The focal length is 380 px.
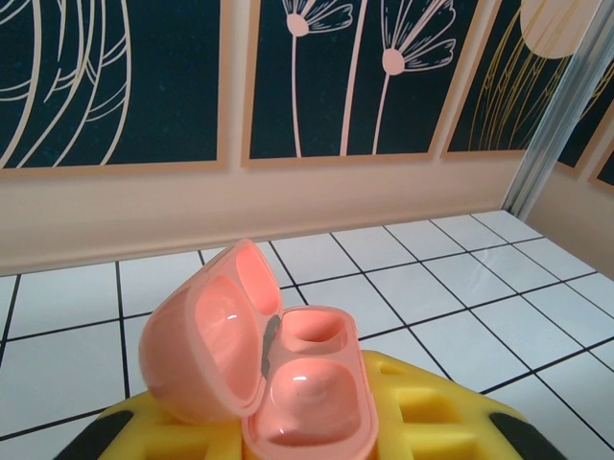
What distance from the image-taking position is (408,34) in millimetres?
496

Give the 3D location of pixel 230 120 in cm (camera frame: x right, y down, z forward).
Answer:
(-9.1, -13.7, 46.5)

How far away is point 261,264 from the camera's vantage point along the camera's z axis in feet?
0.301

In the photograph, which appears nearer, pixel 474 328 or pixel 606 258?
pixel 474 328

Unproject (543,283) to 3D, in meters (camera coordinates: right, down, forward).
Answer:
(0.354, 0.076, 0.559)

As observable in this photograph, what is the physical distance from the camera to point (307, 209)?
591mm

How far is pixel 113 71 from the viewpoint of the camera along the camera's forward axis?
387 millimetres

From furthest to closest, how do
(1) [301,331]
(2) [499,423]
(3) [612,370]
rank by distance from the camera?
(3) [612,370] → (1) [301,331] → (2) [499,423]

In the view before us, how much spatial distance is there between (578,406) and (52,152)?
61.1 centimetres

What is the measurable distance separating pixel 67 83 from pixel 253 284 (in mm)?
401

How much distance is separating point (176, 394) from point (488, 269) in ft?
1.929

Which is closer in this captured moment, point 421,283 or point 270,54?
point 270,54

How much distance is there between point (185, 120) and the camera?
0.443 meters

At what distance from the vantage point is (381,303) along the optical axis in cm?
47.2

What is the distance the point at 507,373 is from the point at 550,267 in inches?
10.75

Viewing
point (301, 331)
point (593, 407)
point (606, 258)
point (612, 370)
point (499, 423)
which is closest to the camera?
point (499, 423)

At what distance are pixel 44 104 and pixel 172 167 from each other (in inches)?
5.55

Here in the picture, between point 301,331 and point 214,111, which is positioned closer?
point 301,331

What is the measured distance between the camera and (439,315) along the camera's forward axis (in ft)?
1.536

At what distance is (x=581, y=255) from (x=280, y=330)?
0.799m

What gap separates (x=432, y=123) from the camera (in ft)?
1.962

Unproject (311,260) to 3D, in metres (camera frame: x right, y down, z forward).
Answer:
(0.009, 0.039, 0.524)

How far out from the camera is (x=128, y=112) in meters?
0.413
